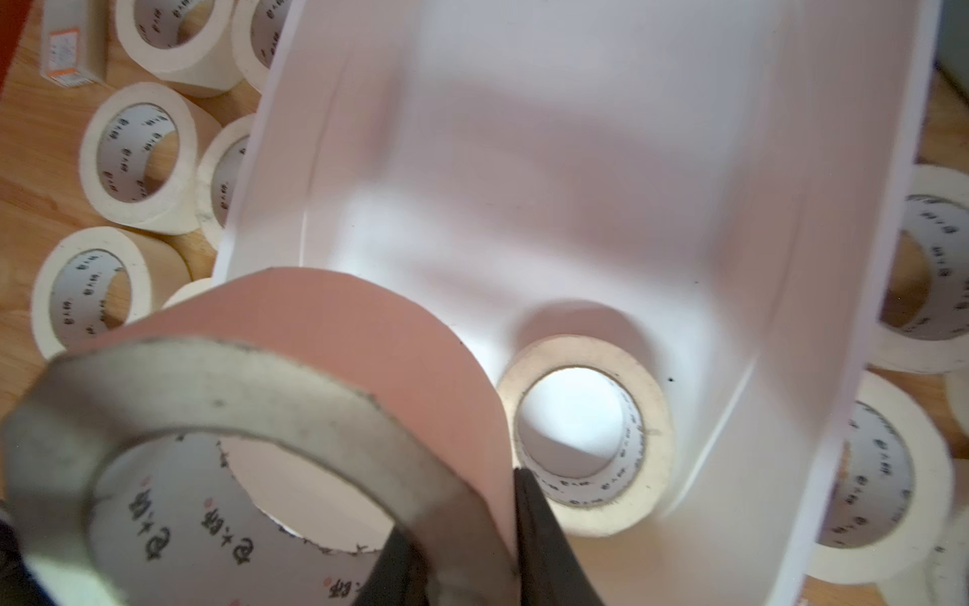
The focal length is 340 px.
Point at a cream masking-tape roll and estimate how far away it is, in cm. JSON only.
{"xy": [146, 112], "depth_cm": 30.9}
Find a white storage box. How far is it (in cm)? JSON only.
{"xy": [634, 173], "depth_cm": 26.0}
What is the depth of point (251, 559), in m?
0.10
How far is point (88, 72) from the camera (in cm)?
33.5
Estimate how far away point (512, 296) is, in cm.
26.6
